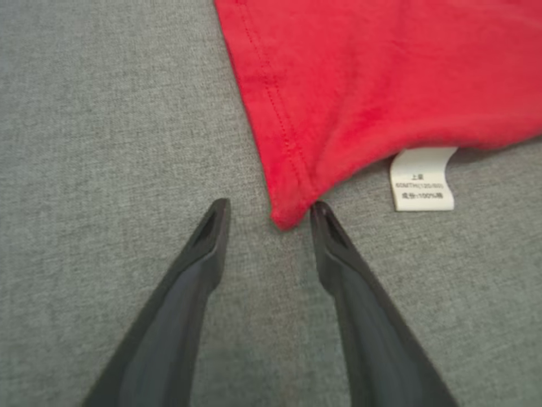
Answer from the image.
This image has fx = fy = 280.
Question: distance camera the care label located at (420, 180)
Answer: ~114mm

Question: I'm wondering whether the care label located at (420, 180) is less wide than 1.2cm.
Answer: no

